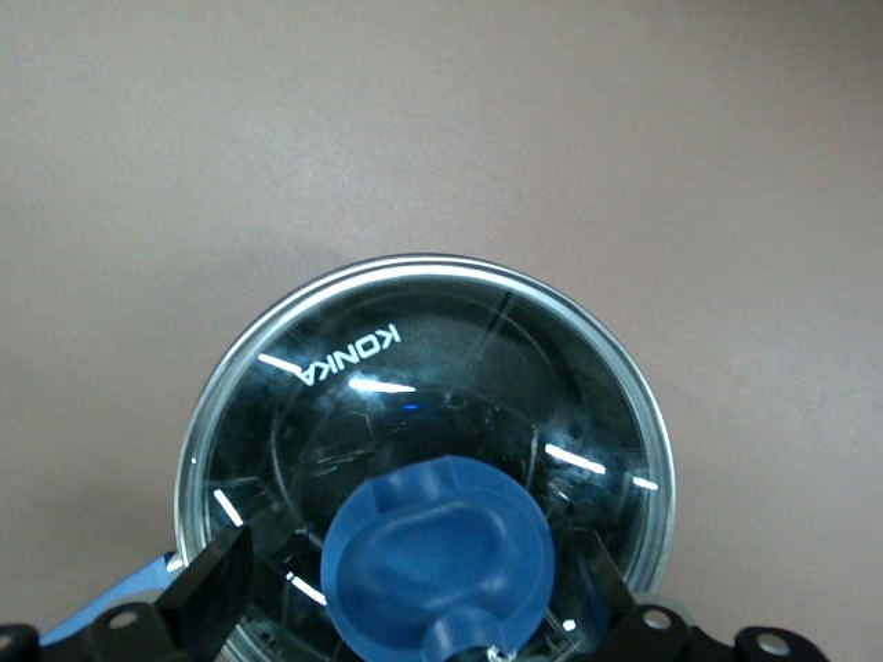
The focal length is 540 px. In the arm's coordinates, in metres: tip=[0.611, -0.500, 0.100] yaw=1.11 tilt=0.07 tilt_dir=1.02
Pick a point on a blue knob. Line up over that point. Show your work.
Blue knob: pixel (440, 557)
Spot straight below the gripper: (412, 539)
Gap right in the picture ≈ 0.008 m
Gap up in the picture ≈ 0.009 m (measured parallel to the ground, though from here the point appears below the landing spot)
Picture right, in the arm's axes = (cos(yaw), sin(yaw)) = (cos(1.11), sin(1.11)) = (0.445, 0.896)
Picture up, in the arm's axes = (-sin(yaw), cos(yaw)) = (-0.896, 0.445)
Move = gap right · picture right + gap up · picture up = 0.008 · (0.445, 0.896) + 0.009 · (-0.896, 0.445) = (-0.005, 0.011) m
Goal = tip + move = (0.611, -0.500) + (-0.005, 0.011) = (0.606, -0.489) m
Length of the move = √((-0.005)² + 0.011²) = 0.012 m
Lined up already (within 0.02 m)? 0.012 < 0.02, so yes
